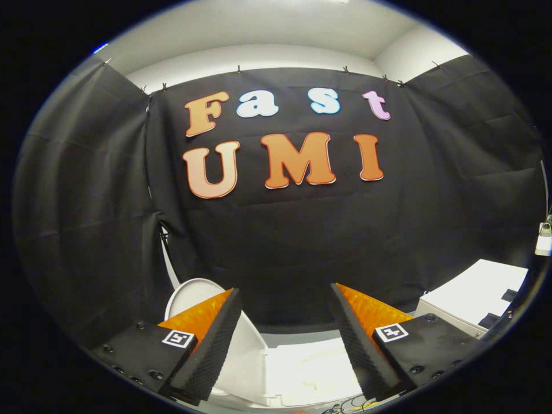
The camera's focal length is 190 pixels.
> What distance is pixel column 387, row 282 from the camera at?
About 1085 millimetres.
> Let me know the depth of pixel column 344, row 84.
About 997 millimetres.
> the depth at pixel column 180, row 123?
About 949 millimetres.
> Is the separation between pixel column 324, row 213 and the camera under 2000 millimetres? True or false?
True.
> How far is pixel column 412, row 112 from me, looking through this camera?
About 1026 millimetres.
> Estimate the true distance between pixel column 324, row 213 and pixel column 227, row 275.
About 749 millimetres.
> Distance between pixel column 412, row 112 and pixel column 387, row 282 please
About 1541 millimetres.
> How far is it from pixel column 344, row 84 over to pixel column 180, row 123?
About 1131 millimetres.
